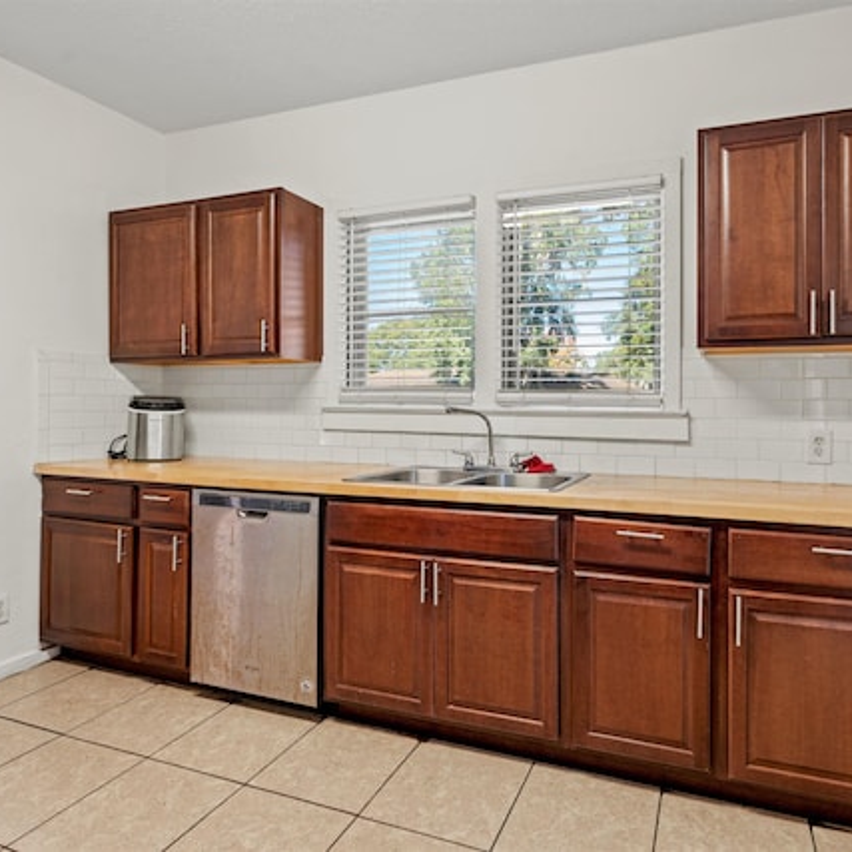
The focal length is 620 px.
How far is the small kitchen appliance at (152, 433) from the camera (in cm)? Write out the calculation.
Edges: (155, 395), (155, 462)
Real size ≈ 33.5 cm
Size in pixels = 462 - 395 = 67 px
Depth = focal length · real size / size in pixels = 620 · 33.5 / 67 = 310.0 cm
